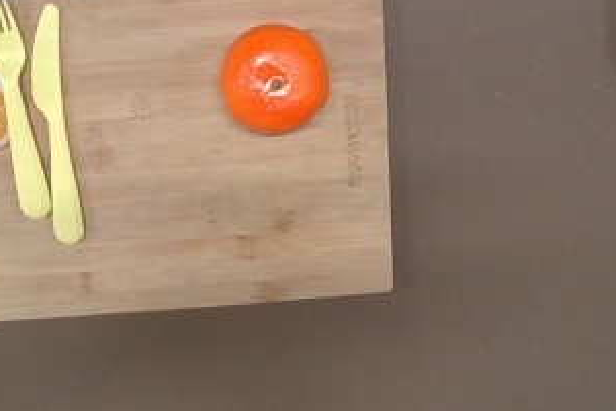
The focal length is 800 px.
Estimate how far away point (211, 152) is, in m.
0.584
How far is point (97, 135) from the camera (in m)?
0.578
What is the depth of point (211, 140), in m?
0.582
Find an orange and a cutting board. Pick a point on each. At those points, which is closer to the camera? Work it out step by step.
Orange: pixel (273, 74), depth ≈ 51.8 cm
Cutting board: pixel (209, 211), depth ≈ 59.1 cm
Depths: 51.8 < 59.1
Answer: orange
